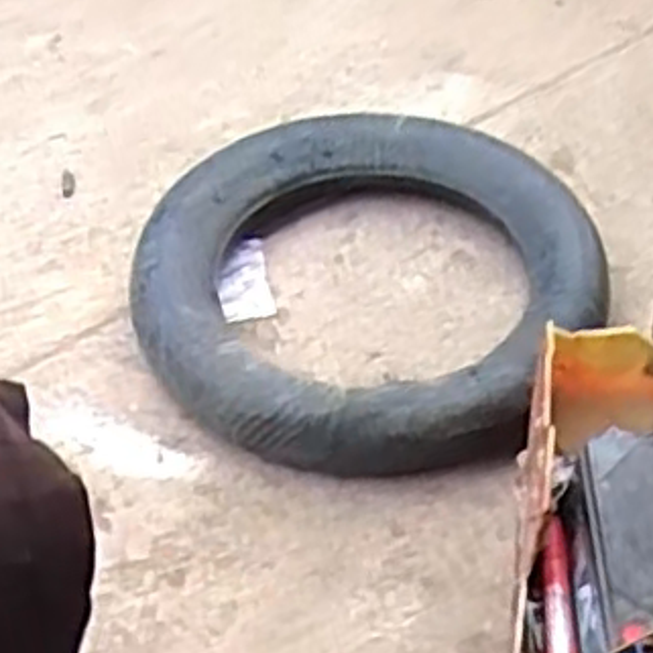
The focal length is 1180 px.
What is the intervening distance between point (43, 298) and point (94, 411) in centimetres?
13.2

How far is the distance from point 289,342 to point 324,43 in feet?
1.368

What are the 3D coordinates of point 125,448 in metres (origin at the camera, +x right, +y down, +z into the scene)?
(-0.151, 0.092, 0.882)

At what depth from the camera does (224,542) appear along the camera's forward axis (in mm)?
818

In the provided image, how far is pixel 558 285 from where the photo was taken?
2.948ft

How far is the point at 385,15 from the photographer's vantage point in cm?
128.0

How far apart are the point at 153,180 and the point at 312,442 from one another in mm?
381

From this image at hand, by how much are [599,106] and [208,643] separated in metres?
0.658

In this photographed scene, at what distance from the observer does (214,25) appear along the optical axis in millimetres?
1273

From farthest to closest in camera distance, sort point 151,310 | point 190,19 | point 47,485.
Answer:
point 190,19, point 151,310, point 47,485

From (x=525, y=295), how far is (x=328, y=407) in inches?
8.84

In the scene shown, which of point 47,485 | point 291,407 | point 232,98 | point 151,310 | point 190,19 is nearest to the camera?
point 47,485

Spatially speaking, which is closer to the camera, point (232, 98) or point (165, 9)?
point (232, 98)

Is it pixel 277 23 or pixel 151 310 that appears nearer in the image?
pixel 151 310

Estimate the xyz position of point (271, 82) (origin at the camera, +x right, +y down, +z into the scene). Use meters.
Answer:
(-0.053, -0.236, 1.173)

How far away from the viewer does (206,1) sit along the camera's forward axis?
4.260 feet

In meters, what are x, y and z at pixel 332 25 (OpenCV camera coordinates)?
(0.007, -0.311, 1.255)

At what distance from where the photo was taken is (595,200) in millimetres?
1058

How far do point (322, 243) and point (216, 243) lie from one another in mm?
90

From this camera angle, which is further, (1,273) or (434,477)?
(1,273)

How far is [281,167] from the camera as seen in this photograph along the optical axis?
1.028 metres

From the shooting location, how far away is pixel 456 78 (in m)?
1.197

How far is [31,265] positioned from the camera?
101.5cm
